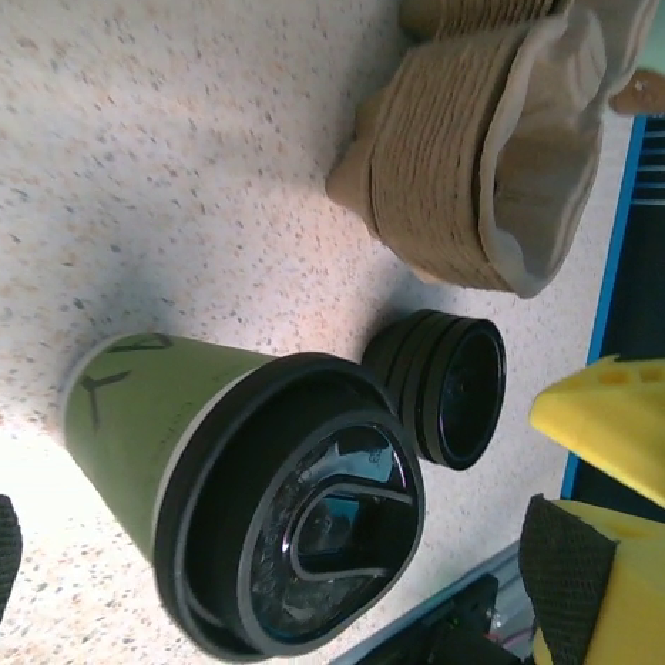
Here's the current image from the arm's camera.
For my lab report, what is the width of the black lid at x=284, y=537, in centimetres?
7.6 cm
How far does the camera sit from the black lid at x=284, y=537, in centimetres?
13.7 cm
